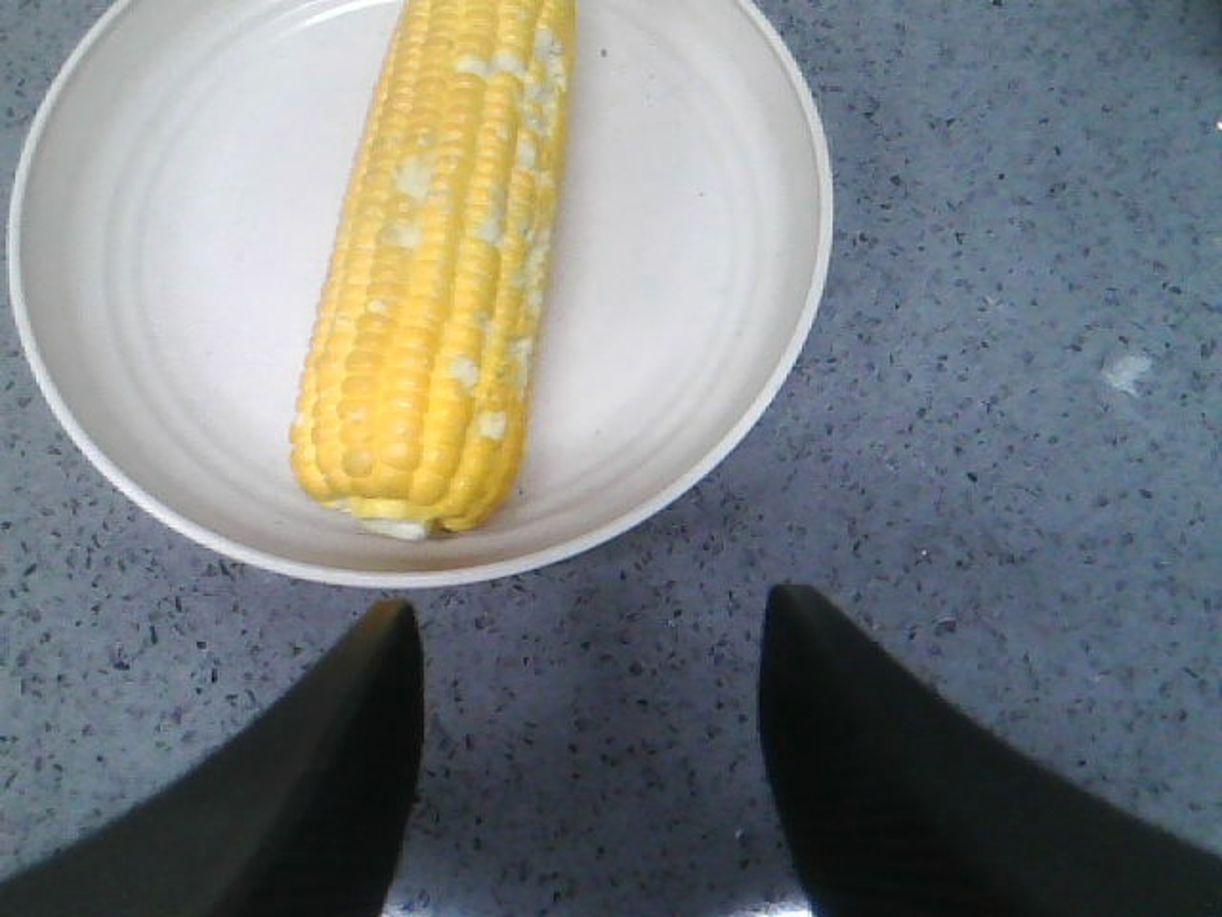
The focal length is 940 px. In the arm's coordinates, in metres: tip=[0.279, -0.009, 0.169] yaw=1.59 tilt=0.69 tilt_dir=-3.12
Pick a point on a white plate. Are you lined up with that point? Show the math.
White plate: at (184, 170)
Spot straight below the gripper: (581, 680)
Offset right in the image ~ -0.104 m
Offset up in the image ~ 0.127 m
Image right, in the arm's axes = (cos(yaw), sin(yaw)) = (cos(1.59), sin(1.59)) = (-0.019, 1.000)
Image up, in the arm's axes = (-sin(yaw), cos(yaw)) = (-1.000, -0.019)
Move = offset right * image right + offset up * image up = -0.104 * (-0.019, 1.000) + 0.127 * (-1.000, -0.019) = (-0.125, -0.106) m
Target = tip + move = (0.279, -0.009) + (-0.125, -0.106) = (0.154, -0.115) m
Length of the move = sqrt((-0.125)**2 + (-0.106)**2) = 0.164 m
Lined up (within 0.02 m)? 0.164 >= 0.02, so no
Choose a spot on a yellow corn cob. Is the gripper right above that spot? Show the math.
Yellow corn cob: at (409, 428)
Spot straight below the gripper: (581, 680)
Offset right in the image ~ -0.033 m
Offset up in the image ~ 0.044 m
Image right, in the arm's axes = (cos(yaw), sin(yaw)) = (cos(1.59), sin(1.59)) = (-0.019, 1.000)
Image up, in the arm's axes = (-sin(yaw), cos(yaw)) = (-1.000, -0.019)
Move = offset right * image right + offset up * image up = -0.033 * (-0.019, 1.000) + 0.044 * (-1.000, -0.019) = (-0.043, -0.034) m
Target = tip + move = (0.279, -0.009) + (-0.043, -0.034) = (0.236, -0.043) m
Length of the move = sqrt((-0.043)**2 + (-0.034)**2) = 0.055 m
Lined up (within 0.02 m)? 0.055 >= 0.02, so no
